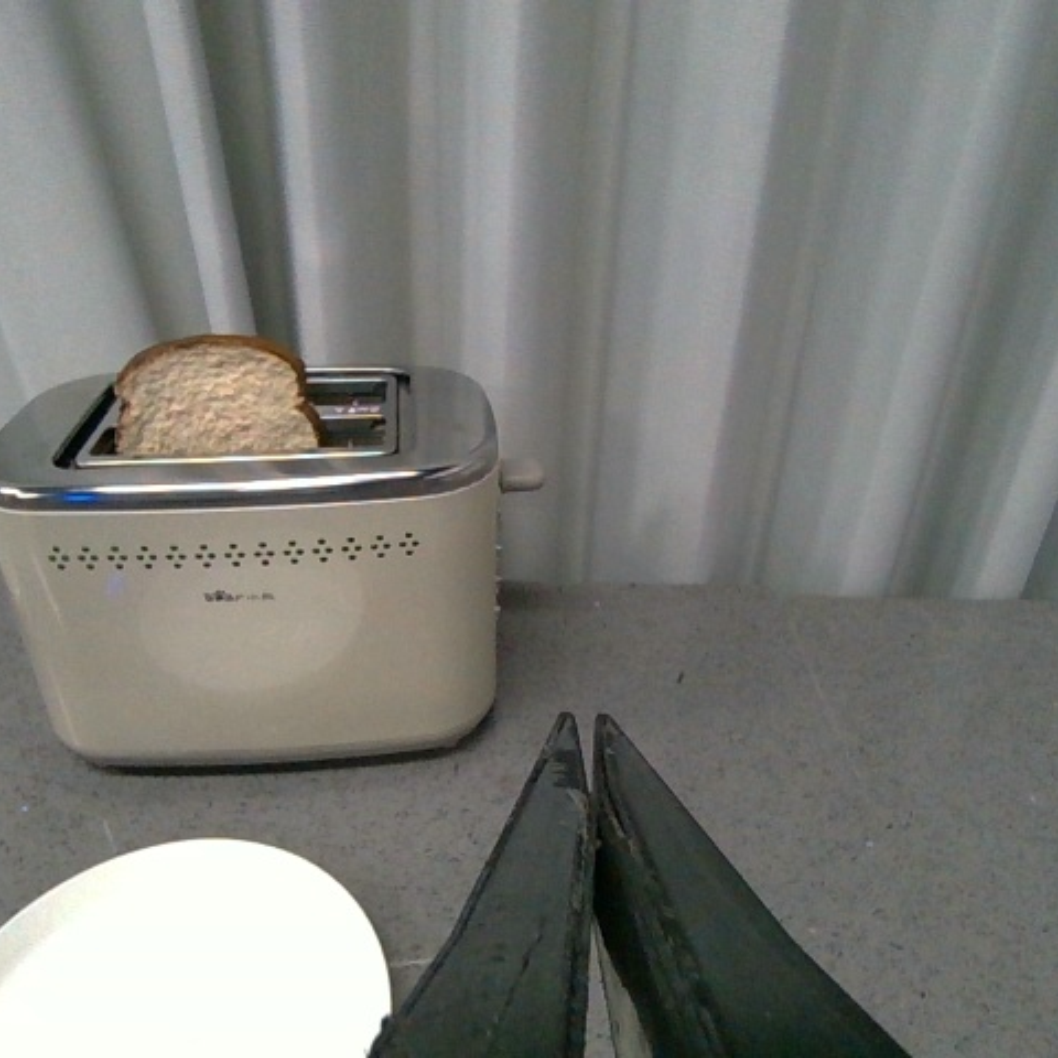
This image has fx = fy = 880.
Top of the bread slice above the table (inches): 8.9
